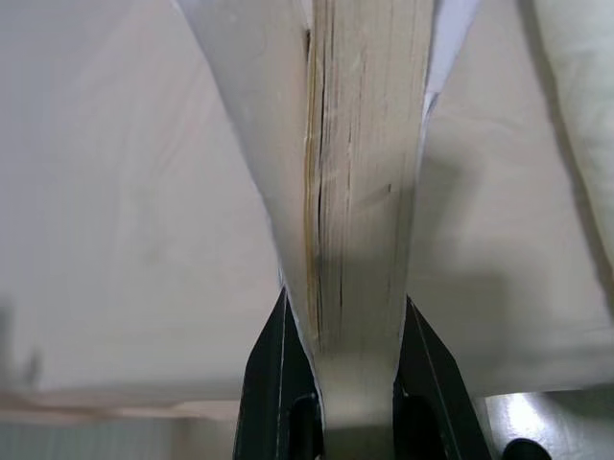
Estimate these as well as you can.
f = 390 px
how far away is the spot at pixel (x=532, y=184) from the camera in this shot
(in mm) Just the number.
248
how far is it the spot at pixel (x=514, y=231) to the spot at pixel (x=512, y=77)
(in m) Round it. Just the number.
0.11
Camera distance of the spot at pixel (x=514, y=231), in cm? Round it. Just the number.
25
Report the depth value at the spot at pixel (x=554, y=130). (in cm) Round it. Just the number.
25
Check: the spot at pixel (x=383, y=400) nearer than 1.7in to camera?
no
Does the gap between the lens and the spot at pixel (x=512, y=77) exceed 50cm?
no
